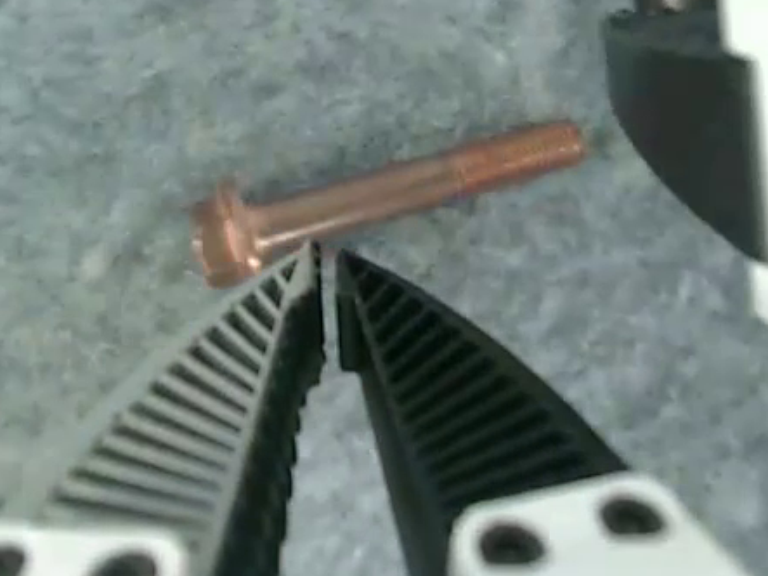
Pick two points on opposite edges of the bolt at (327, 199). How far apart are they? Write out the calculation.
Actual span ~ 7.1 cm
Opposite edges: (192, 247), (544, 123)
Span in pixels = sqrt((544 - 192)**2 + (247 - 123)**2) = 373 px
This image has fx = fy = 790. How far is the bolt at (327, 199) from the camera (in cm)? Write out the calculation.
Depth = focal length * actual span / span in pixels = 790 * 7.1 / 373 = 15.0 cm
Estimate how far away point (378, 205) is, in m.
0.147
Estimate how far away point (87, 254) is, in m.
0.147
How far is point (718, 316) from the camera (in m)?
0.161
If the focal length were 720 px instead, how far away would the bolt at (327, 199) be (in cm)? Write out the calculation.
Depth = focal length * actual span / span in pixels = 720 * 7.1 / 373 = 13.7 cm
